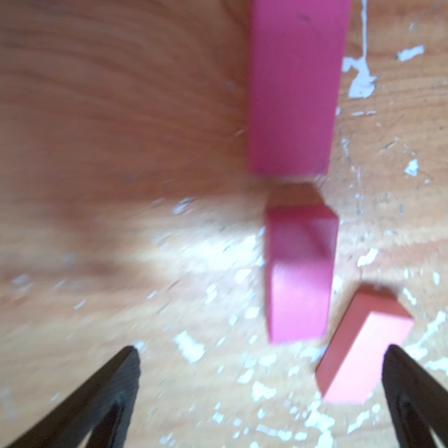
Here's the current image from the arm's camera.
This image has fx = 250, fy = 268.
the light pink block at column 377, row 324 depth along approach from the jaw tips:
26 mm
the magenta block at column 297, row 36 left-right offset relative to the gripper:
right 11 mm
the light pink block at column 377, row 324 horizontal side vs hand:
right
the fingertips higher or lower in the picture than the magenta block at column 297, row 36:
lower
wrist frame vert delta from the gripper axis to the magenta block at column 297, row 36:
up 99 mm
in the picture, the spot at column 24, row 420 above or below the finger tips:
below
